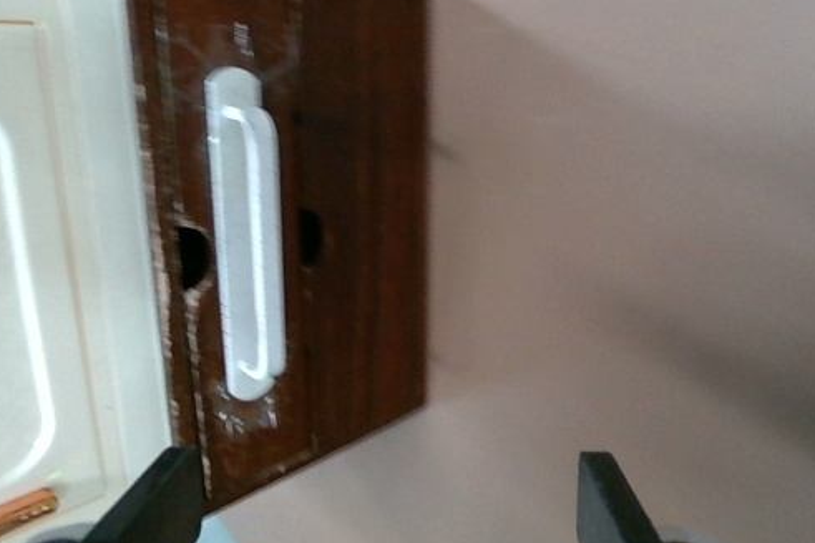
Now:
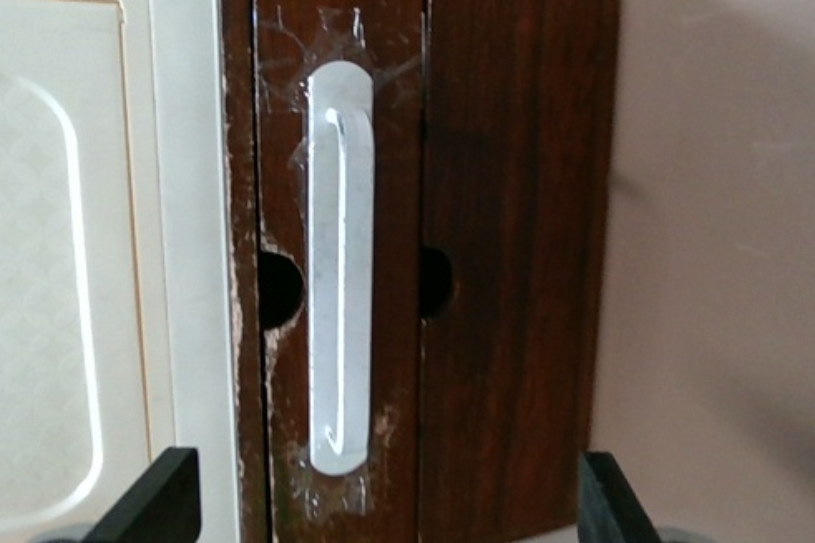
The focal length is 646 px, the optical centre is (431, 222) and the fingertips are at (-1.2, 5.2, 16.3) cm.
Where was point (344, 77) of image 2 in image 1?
[236, 80]
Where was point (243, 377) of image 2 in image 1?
[173, 333]
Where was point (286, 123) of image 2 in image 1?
[192, 121]
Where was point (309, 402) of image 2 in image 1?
[224, 345]
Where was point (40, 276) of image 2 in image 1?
out of view
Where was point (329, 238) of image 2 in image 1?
[236, 211]
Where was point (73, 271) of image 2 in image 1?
[12, 263]
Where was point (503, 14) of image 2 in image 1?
[350, 25]
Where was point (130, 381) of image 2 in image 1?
[71, 352]
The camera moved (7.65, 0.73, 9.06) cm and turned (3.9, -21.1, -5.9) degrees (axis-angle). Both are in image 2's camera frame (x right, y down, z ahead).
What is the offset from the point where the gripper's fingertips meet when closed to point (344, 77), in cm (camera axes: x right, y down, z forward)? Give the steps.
Match in image 1: (236, 80)
Lens distortion: small
With the camera's turn undone = (236, 80) rotated by (-3.9, 21.1, 5.9) degrees = (493, 124)
Parallax in x = 493 − 344 = 149 px
Pixels from centre = 493 − 431 = 62 px
Depth = (focal length × move right − pixels from centre × move ahead) / parallax = (646 × 7.65 − 62 × 9.06) / 149 = (4941.9 − 561.72) / 149 = 4380.18 / 149 = 29.4 cm
Right of the camera = (x − centre x) × depth / focal length = (344 − 431) × 29.4 / 646 = -4.0 cm
Down from the camera = (y − centre y) × depth / focal length = (77 − 222) × 29.4 / 646 = -6.6 cm
Offset = (right, down, depth) − fingertips = (-4.0, -6.6, 29.4) − (-1.2, 5.2, 16.3) = (-2.8, -11.8, 13.1) cm
Is that point where the fingertips would close? no
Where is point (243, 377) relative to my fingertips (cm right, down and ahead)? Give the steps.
Match in image 1: (173, 333)
Lens distortion: small
With the camera's turn undone = (173, 333) rotated by (-3.9, 21.1, 5.9) degrees = (410, 355)
Parallax in x = 410 − 243 = 167 px
Pixels from centre = 410 − 431 = -21 px
Depth = (focal length × move right − pixels from centre × move ahead) / parallax = (646 × 7.65 − (-21) × 9.06) / 167 = (4941.9 − (-190.26)) / 167 = 5132.16 / 167 = 30.7 cm
Right of the camera = (x − centre x) × depth / focal length = (243 − 431) × 30.7 / 646 = -8.9 cm
Down from the camera = (y − centre y) × depth / focal length = (377 − 222) × 30.7 / 646 = 7.4 cm
Offset = (right, down, depth) − fingertips = (-8.9, 7.4, 30.7) − (-1.2, 5.2, 16.3) = (-7.7, 2.2, 14.4) cm
Is that point where the fingertips would close? no
